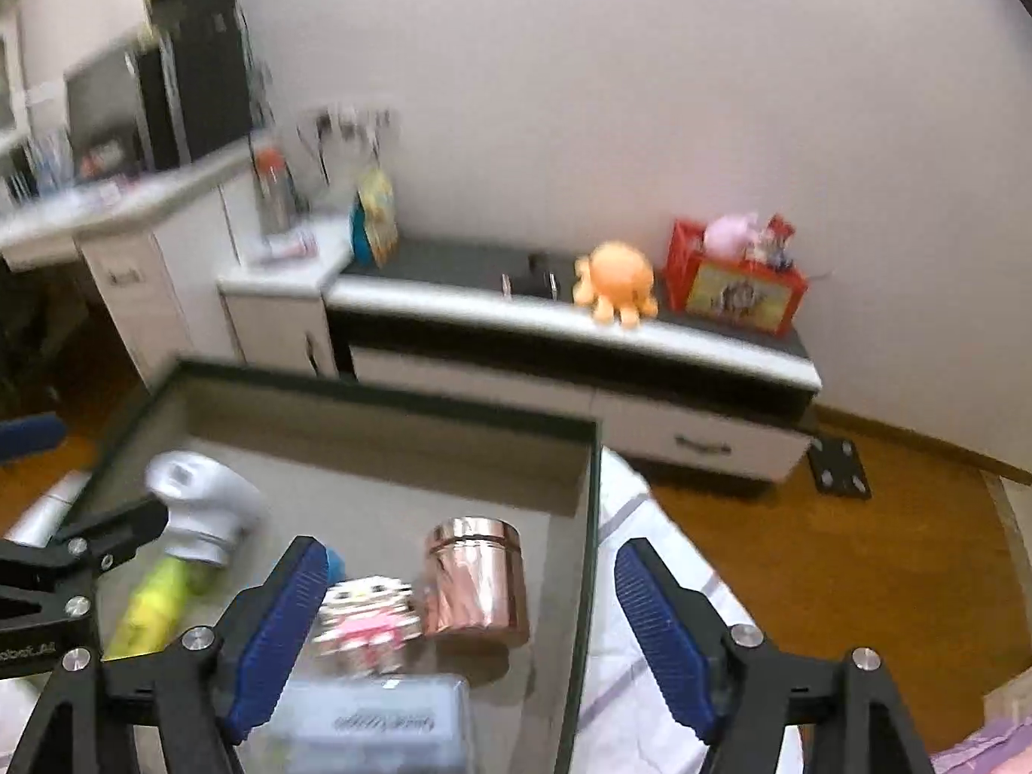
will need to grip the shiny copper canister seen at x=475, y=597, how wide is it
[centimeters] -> 4.3 cm
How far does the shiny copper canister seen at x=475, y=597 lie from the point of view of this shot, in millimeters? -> 184 mm
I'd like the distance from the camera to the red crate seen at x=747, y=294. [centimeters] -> 92.0 cm
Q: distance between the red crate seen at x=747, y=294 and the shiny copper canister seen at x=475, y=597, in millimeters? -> 1053 mm
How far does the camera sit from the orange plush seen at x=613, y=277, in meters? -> 0.911 m
